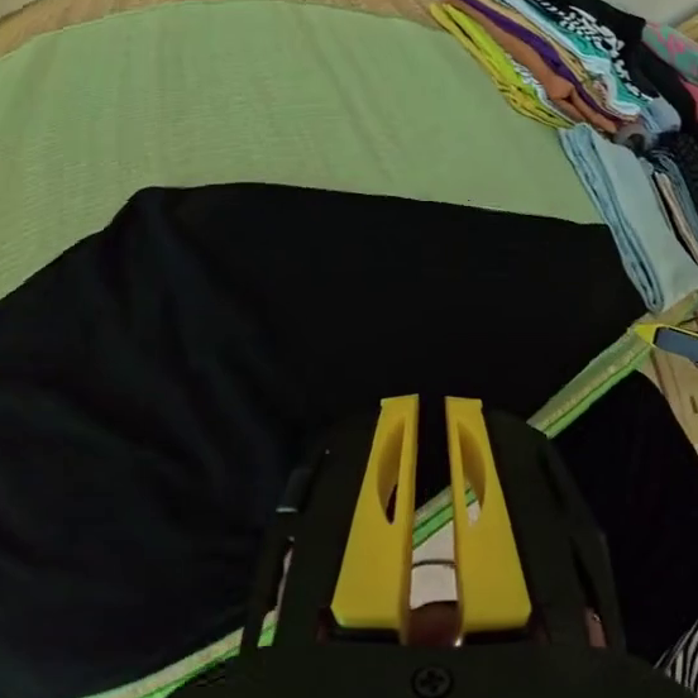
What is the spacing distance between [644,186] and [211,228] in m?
1.085

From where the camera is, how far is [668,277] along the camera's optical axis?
653mm

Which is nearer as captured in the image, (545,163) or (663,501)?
(663,501)

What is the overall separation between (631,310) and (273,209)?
25.27 inches

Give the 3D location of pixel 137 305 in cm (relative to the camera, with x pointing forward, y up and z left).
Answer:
(29.8, 4.5, 19.1)

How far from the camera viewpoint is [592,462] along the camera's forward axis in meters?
0.408

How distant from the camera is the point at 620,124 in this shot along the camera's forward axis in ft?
2.442

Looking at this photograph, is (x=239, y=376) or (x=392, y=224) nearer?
(x=239, y=376)

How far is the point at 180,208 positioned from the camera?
0.334 metres

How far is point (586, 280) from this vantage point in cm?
50.8

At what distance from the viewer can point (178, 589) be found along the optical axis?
217 mm

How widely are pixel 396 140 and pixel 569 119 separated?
596 millimetres

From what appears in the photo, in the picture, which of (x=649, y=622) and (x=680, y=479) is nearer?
(x=649, y=622)

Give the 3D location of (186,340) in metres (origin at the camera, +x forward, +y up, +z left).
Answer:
(0.298, 0.011, 0.141)

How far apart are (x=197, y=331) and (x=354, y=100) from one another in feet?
1.401

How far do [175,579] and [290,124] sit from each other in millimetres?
508

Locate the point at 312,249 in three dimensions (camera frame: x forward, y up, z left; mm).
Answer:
(367, 102, 39)

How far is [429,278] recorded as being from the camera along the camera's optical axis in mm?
394

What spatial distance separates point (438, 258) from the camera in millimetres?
409

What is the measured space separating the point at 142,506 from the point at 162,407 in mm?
78

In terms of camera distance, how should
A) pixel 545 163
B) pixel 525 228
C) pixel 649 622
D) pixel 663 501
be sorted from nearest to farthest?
pixel 649 622, pixel 663 501, pixel 525 228, pixel 545 163

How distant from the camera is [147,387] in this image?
0.275 metres

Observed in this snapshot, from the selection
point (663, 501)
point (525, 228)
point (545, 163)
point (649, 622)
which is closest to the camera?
point (649, 622)
